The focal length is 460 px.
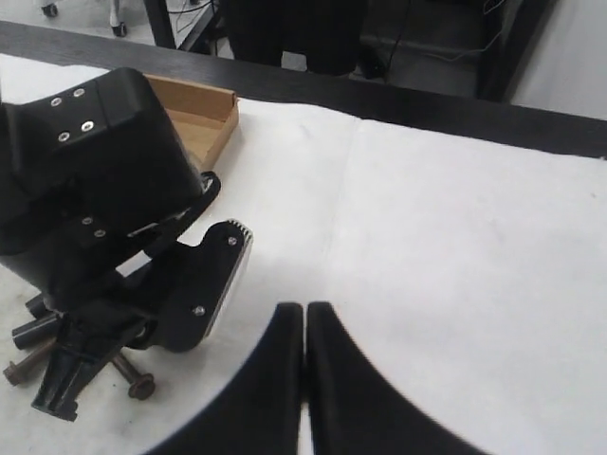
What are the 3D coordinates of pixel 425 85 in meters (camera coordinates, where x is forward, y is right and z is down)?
(1.693, 0.439, -0.436)

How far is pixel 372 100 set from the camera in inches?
22.45

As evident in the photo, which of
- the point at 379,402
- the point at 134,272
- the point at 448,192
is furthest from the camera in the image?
the point at 448,192

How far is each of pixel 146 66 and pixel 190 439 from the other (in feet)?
2.025

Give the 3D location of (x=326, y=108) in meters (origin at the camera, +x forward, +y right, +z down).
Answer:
(0.562, 0.027, -0.118)

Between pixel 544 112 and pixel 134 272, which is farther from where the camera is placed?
pixel 544 112

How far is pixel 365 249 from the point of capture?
439 mm

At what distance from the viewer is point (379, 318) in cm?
39.7

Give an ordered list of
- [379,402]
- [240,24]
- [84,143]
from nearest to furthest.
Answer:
[379,402] < [84,143] < [240,24]

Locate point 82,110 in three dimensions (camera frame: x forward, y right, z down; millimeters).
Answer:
(190, -90, -39)

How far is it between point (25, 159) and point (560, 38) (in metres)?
1.216

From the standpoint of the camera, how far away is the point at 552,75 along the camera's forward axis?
3.664 feet

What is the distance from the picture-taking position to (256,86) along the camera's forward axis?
587 millimetres

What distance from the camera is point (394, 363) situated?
374 millimetres

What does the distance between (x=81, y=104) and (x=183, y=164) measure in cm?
4.7

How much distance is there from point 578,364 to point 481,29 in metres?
1.758

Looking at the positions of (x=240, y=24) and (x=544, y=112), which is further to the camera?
(x=240, y=24)

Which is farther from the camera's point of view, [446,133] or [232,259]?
[446,133]

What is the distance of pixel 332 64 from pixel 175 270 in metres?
0.868

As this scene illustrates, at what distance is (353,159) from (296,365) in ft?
1.425

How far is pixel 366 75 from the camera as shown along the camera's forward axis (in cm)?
172.0

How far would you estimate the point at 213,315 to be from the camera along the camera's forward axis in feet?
0.839

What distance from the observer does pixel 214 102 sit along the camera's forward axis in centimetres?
52.8
